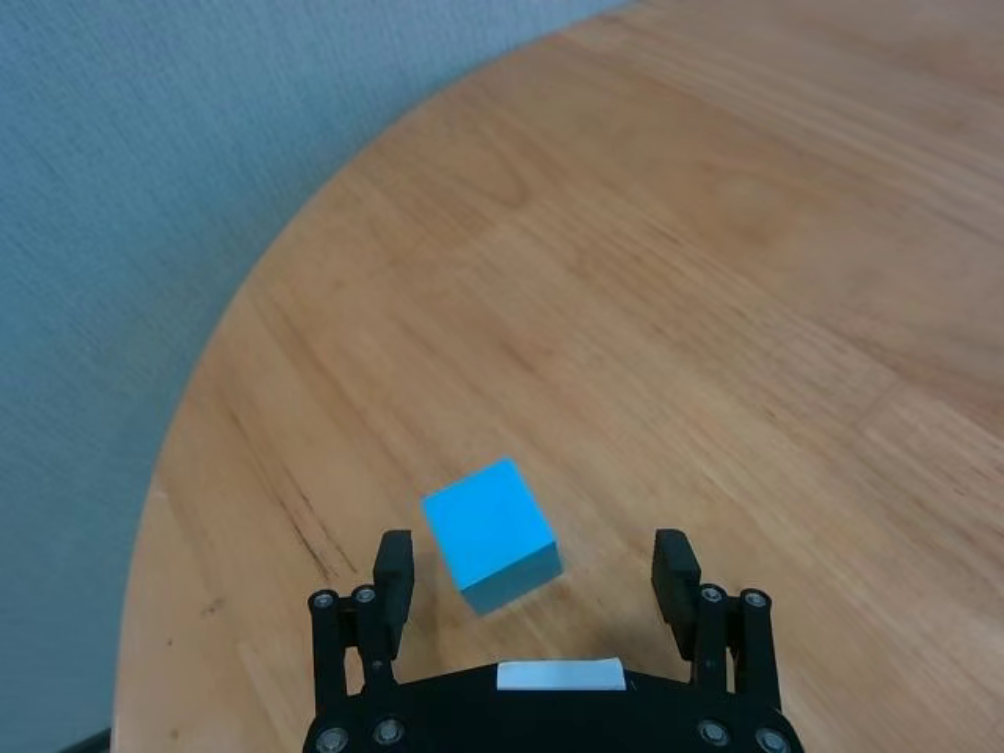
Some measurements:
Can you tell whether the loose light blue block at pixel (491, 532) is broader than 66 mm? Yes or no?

no

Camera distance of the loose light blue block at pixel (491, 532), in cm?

about 17.2 cm

